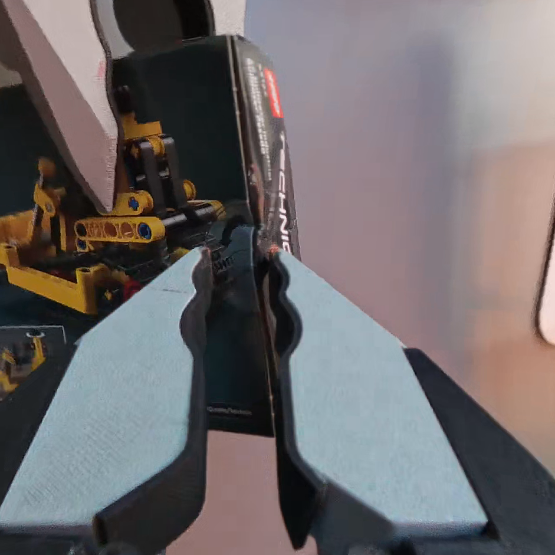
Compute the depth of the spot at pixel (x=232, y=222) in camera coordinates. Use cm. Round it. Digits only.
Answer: 14
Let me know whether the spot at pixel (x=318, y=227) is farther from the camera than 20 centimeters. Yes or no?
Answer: Yes
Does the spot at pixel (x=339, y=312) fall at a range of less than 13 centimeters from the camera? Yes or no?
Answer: Yes
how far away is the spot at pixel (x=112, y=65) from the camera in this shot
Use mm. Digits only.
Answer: 142
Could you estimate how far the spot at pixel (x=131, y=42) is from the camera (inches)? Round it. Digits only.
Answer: 8
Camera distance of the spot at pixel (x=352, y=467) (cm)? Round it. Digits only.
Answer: 7
